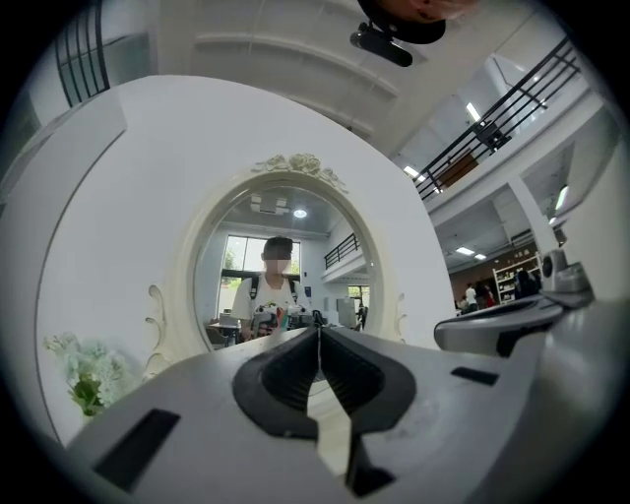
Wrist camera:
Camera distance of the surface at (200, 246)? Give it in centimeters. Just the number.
26.3

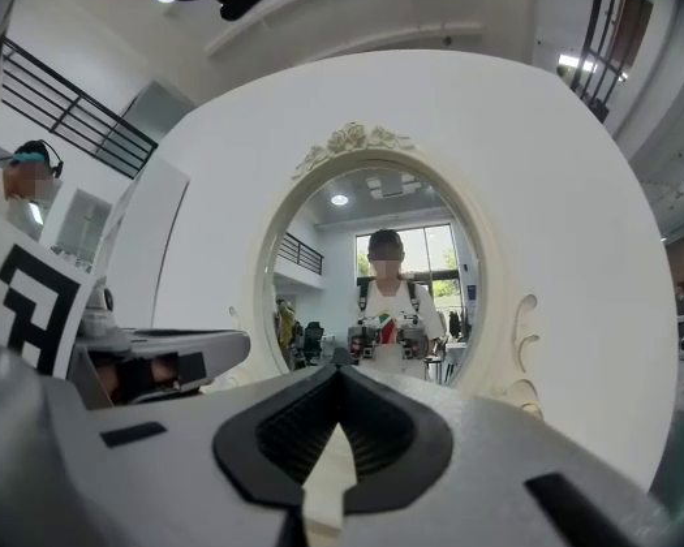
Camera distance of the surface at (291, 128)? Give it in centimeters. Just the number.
56.7

